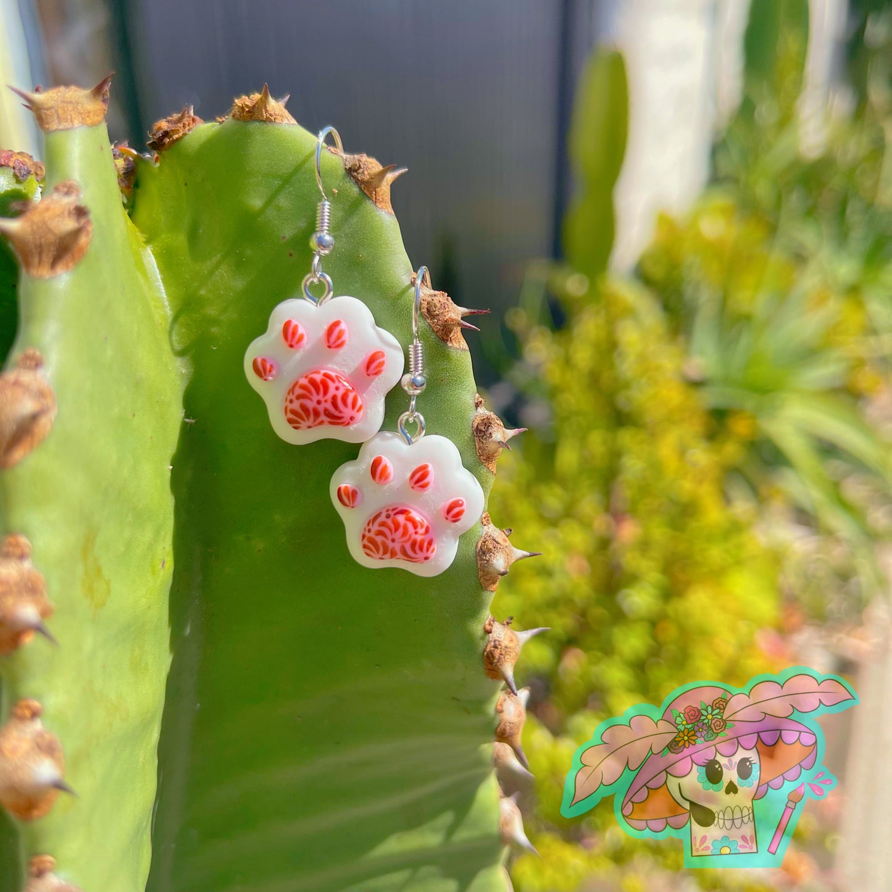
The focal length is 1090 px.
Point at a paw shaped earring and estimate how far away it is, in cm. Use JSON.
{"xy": [325, 354], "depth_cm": 13.9}
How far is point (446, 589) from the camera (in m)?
0.147
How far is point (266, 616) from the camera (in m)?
0.154
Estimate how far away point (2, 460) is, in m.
0.109
